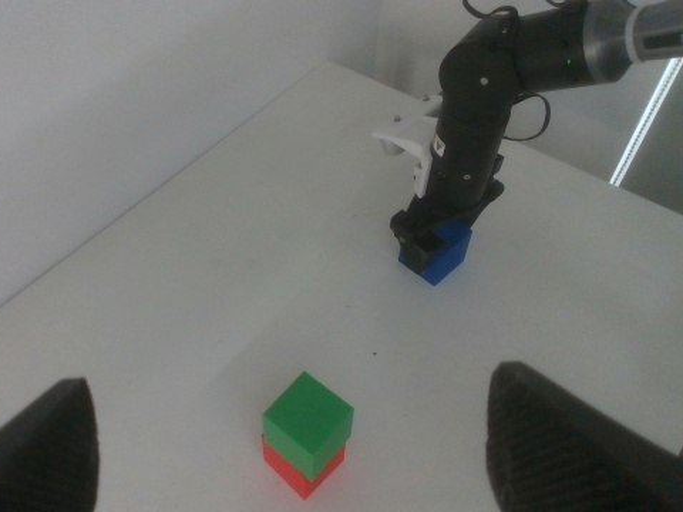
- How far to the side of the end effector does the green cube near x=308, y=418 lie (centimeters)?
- right by 2.1 cm
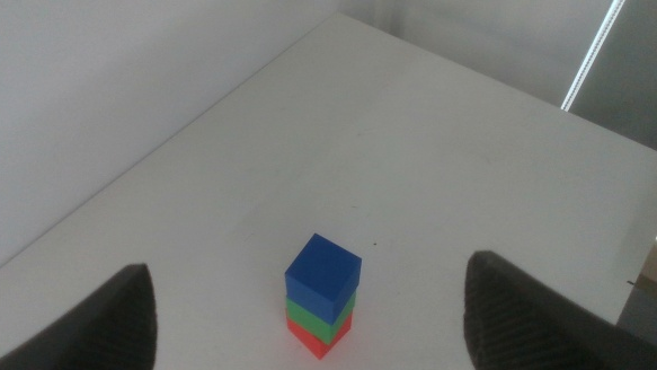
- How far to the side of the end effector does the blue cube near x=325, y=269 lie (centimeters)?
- right by 2.1 cm
